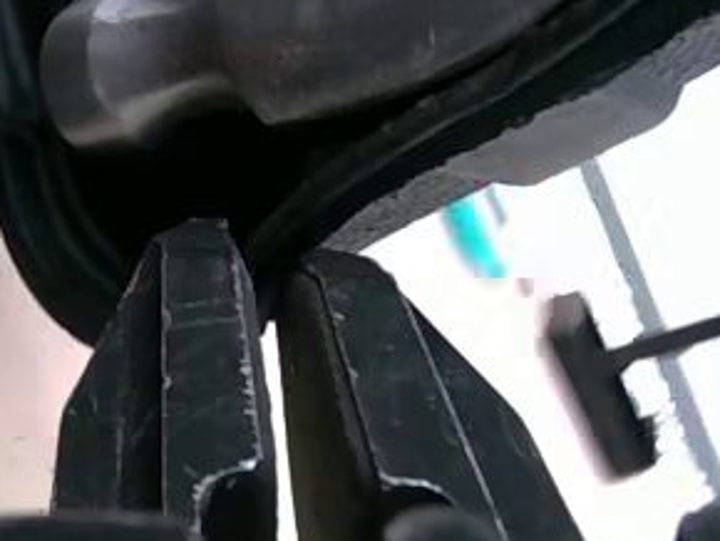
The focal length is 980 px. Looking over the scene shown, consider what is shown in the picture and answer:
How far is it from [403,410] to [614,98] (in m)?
0.040

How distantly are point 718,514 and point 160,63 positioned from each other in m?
0.087

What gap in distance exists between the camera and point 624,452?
0.630 meters

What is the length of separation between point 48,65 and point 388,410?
0.085 meters

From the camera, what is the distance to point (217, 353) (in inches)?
2.99

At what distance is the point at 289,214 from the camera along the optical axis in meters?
0.112

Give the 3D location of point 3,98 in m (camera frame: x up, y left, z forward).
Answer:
(0.025, 0.052, 0.136)

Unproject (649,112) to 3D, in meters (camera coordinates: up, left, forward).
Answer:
(0.016, -0.028, 0.104)

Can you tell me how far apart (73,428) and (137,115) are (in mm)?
65

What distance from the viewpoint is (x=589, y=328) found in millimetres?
614

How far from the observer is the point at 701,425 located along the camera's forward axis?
0.800 metres

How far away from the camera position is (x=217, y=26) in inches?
4.51

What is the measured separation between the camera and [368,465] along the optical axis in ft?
0.225

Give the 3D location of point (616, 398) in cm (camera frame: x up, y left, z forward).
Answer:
(-7.6, -15.0, 62.2)

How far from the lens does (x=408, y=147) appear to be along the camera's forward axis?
0.318 ft

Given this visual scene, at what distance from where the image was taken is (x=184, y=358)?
75 mm

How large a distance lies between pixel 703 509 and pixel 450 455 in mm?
16

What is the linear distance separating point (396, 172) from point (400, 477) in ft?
0.129
